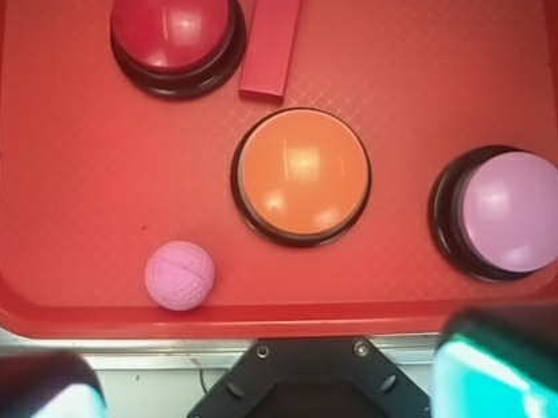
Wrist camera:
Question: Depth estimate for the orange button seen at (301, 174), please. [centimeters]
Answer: 25.3 cm

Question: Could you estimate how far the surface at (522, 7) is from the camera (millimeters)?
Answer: 301 mm

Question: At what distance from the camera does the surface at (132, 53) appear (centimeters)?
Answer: 25.8 cm

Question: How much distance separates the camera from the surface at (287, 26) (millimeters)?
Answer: 280 mm

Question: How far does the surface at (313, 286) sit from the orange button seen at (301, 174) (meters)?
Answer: 0.075 m

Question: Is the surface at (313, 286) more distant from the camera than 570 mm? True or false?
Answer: False

